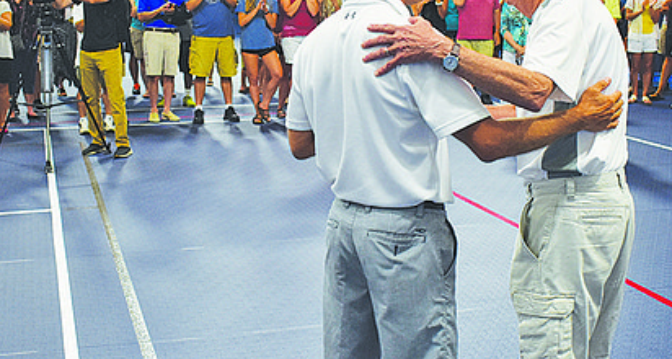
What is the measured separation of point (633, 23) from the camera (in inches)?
538

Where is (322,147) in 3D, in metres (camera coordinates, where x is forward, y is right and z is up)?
(2.70, -0.04, 0.09)

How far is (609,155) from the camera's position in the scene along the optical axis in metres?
2.68

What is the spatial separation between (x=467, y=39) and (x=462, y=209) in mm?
5760

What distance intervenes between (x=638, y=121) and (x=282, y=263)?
280 inches

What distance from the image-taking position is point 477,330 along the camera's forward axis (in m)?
4.77

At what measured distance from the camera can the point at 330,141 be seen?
8.78 feet

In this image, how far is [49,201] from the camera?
7.69m

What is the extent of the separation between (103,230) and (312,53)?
447 cm

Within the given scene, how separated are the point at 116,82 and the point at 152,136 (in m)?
1.59

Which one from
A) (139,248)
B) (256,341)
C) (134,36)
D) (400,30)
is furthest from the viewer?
(134,36)

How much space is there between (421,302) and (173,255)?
3.83 metres

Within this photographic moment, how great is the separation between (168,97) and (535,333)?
9.80m

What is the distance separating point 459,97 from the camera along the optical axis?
247 cm

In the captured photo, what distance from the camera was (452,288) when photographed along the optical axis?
8.69ft

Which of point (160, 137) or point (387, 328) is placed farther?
point (160, 137)

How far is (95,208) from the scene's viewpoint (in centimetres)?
747

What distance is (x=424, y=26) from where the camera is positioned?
2467 millimetres

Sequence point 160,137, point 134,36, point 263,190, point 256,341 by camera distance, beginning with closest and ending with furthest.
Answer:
point 256,341 → point 263,190 → point 160,137 → point 134,36

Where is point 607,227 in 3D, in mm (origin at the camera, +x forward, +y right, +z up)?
(2677, 762, -136)

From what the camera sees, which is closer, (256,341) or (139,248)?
(256,341)

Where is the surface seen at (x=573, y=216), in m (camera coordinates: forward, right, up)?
(2.66, 0.66, -0.10)

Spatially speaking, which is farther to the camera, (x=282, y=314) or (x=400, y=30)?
(x=282, y=314)
